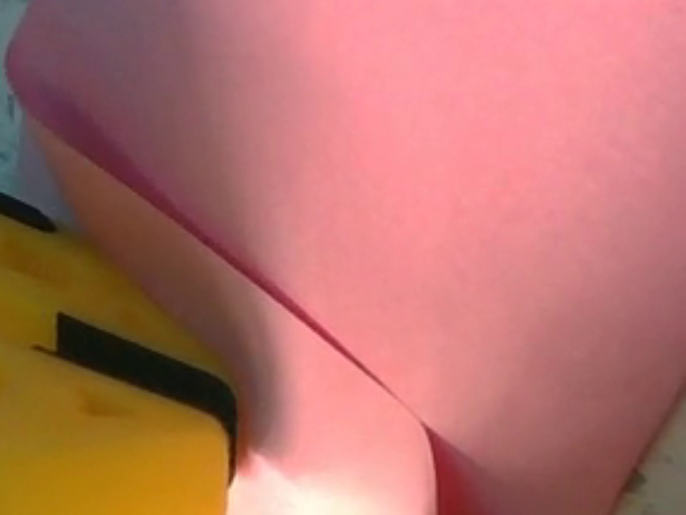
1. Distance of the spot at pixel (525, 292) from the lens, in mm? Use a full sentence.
The depth of the spot at pixel (525, 292) is 78 mm.
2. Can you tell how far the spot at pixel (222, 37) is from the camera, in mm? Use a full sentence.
From where the picture was taken, the spot at pixel (222, 37) is about 98 mm away.
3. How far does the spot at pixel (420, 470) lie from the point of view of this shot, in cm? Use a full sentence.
The distance between the lens and the spot at pixel (420, 470) is 9.0 cm.
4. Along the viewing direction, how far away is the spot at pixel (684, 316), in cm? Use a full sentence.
Seen from the camera, the spot at pixel (684, 316) lies at a depth of 6.9 cm.
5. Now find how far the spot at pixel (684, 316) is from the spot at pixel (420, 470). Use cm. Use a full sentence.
The distance of the spot at pixel (420, 470) from the spot at pixel (684, 316) is about 3.2 cm.
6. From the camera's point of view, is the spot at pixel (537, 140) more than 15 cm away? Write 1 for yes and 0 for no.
0
